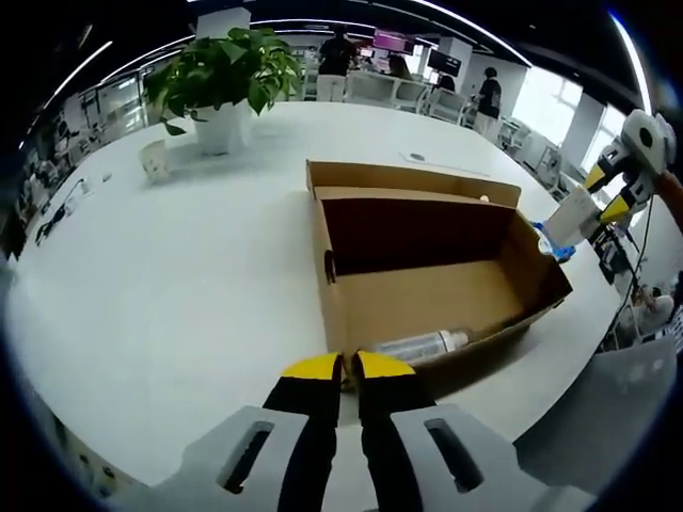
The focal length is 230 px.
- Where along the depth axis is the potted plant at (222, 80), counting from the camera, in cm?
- 26.6 centimeters
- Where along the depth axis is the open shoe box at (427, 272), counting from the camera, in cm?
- 27.4 centimeters
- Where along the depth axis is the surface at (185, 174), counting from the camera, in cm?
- 36.5 centimeters
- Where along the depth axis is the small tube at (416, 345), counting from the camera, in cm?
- 18.3 centimeters
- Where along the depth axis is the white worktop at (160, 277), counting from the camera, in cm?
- 21.3 centimeters
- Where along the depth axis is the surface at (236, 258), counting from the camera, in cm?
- 25.2 centimeters
